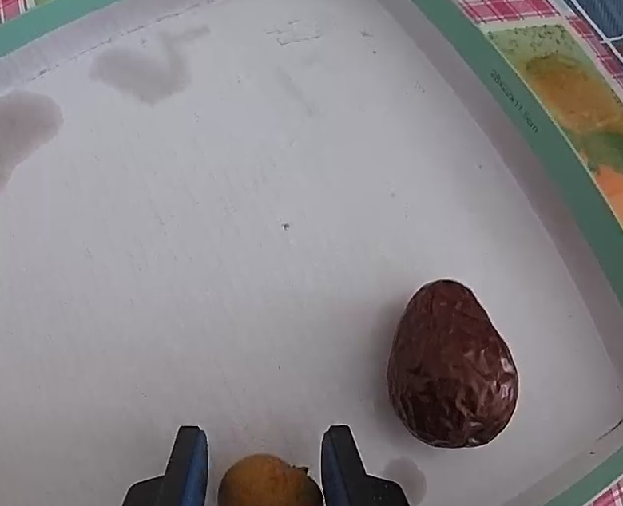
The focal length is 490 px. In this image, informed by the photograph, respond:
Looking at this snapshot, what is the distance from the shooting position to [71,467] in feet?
0.41

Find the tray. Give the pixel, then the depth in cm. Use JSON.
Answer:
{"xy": [385, 60], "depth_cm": 18.3}

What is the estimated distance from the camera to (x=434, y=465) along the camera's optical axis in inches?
5.13

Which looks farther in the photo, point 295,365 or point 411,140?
point 411,140

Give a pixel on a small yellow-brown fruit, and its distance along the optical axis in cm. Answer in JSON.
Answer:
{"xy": [268, 502], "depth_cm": 10.7}

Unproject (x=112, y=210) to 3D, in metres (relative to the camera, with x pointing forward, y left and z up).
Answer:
(0.154, 0.066, 0.016)

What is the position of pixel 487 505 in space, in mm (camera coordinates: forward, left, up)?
(126, -55, -73)

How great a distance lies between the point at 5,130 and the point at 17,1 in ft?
0.28

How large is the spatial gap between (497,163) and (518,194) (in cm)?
1.4

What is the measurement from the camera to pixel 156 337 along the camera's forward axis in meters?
0.14

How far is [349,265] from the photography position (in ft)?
0.49

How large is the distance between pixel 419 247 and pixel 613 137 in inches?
4.50

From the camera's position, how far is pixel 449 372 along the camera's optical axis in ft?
0.37

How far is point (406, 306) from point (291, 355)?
0.04m

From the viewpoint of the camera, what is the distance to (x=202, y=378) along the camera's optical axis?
5.35 inches

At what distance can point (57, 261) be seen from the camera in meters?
0.15

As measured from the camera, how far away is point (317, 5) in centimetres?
19.3

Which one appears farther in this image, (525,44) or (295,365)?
(525,44)

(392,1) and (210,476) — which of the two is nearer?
(210,476)
